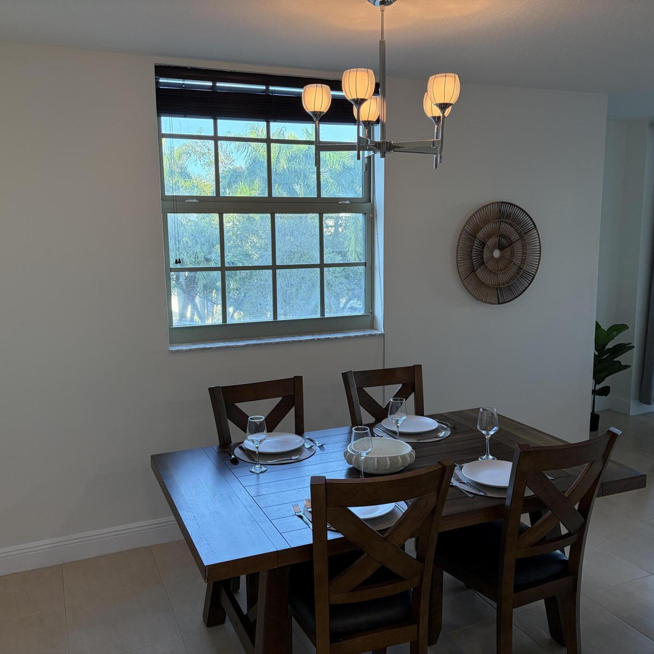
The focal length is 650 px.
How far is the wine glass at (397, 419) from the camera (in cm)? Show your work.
Opposite edges: (397, 397), (397, 438)
True size ≈ 19.1 cm
Size in pixels = 438 - 397 = 41 px
Depth = focal length × true size / size in pixels = 650 × 19.1 / 41 = 302.8 cm
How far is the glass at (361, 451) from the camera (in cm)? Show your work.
Opposite edges: (361, 425), (361, 477)
True size ≈ 20.5 cm
Size in pixels = 477 - 425 = 52 px
Depth = focal length × true size / size in pixels = 650 × 20.5 / 52 = 256.2 cm
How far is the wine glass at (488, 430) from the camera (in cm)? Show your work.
Opposite edges: (487, 407), (487, 460)
True size ≈ 23.0 cm
Size in pixels = 460 - 407 = 53 px
Depth = focal length × true size / size in pixels = 650 × 23.0 / 53 = 282.1 cm
